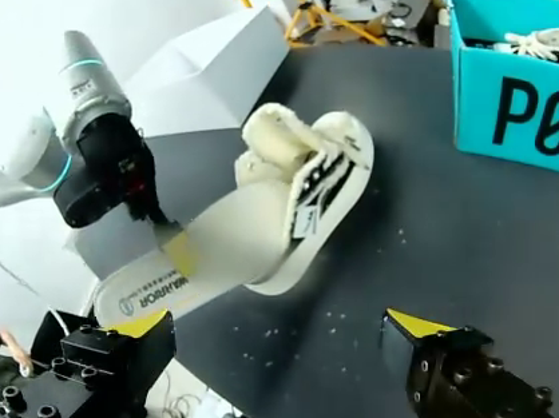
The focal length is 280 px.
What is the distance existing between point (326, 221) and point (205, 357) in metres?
0.229

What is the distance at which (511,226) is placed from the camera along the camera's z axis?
0.787ft

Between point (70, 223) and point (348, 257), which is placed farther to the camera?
point (348, 257)

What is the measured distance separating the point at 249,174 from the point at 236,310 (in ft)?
0.550

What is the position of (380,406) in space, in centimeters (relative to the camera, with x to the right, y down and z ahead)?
(9.8, 19.1, 21.2)

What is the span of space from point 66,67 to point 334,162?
0.340 metres

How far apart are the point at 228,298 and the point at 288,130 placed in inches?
8.65

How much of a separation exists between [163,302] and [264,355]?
13.2 cm

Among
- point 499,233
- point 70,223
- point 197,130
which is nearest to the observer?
point 70,223

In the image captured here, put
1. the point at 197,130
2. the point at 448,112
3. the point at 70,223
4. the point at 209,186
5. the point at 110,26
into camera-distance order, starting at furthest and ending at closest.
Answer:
1. the point at 110,26
2. the point at 197,130
3. the point at 209,186
4. the point at 448,112
5. the point at 70,223

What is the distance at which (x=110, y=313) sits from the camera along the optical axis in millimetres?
207

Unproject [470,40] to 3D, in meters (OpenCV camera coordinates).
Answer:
(0.353, -0.317, 0.366)

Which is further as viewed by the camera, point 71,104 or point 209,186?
point 209,186

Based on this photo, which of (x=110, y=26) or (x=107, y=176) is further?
(x=110, y=26)

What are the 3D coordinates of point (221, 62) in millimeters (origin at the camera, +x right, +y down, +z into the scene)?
(-105, -267, 455)

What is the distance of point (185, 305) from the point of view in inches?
9.37

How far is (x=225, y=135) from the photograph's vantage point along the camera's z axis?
538mm

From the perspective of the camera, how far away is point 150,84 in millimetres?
706

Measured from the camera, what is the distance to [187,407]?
0.984 meters

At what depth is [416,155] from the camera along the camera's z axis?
1.120ft

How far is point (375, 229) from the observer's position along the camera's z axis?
31.5 cm

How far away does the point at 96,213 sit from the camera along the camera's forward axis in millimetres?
240

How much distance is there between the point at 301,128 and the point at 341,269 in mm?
159
